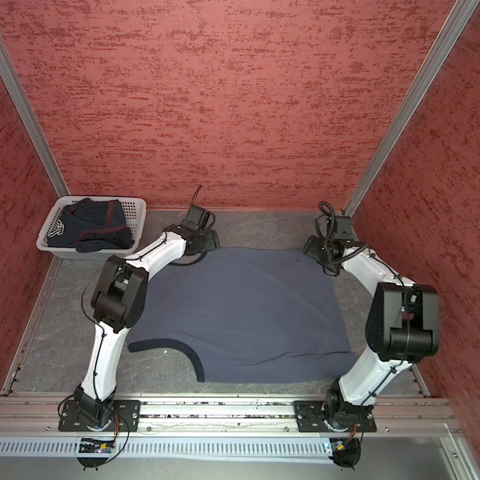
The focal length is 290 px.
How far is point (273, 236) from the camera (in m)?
1.162
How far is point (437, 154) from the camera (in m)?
0.824
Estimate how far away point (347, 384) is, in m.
0.642
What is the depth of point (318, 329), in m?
0.926
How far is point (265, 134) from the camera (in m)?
0.991
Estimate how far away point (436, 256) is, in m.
0.821
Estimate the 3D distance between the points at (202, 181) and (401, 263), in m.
0.753
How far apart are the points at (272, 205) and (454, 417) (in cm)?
86.9
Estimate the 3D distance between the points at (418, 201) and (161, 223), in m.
0.888
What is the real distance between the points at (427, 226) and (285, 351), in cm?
55.7
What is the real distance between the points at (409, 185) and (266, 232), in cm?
49.2
